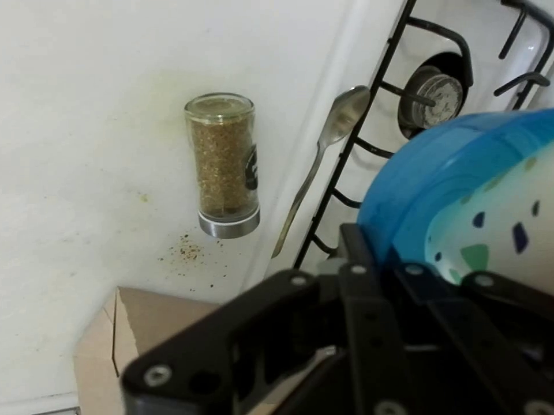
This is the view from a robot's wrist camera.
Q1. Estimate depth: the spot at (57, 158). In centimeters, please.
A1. 25.9

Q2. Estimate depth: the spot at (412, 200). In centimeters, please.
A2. 14.6

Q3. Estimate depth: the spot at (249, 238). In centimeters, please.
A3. 36.6

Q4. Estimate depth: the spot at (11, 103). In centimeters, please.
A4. 23.4

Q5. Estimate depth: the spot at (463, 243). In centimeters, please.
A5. 14.9

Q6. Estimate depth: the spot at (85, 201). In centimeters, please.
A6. 28.0

